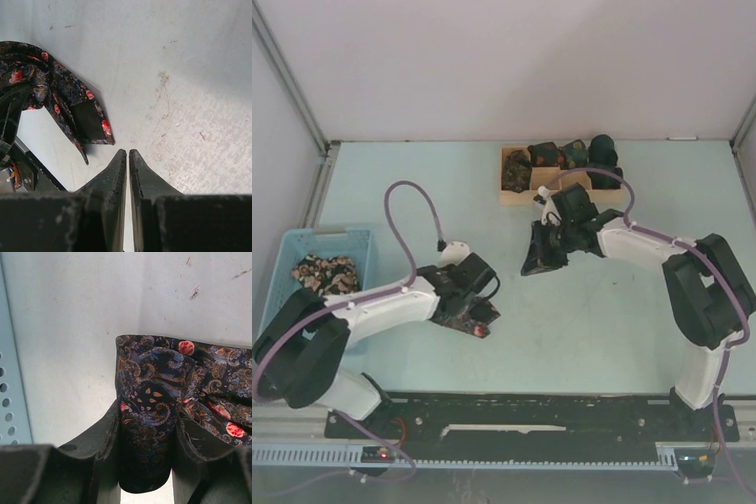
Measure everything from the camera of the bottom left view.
Is the surface at (238,338) or is the surface at (74,388) the farther one from the camera?
The surface at (74,388)
If you stretched a string from the surface at (64,329) straight to the surface at (124,376), how long would it be?
117mm
Which of the surface at (131,421) and the surface at (235,449) is the camera farther from?
The surface at (131,421)
Which one is less deep in the scene, the surface at (124,376) or the surface at (20,356)?
The surface at (124,376)
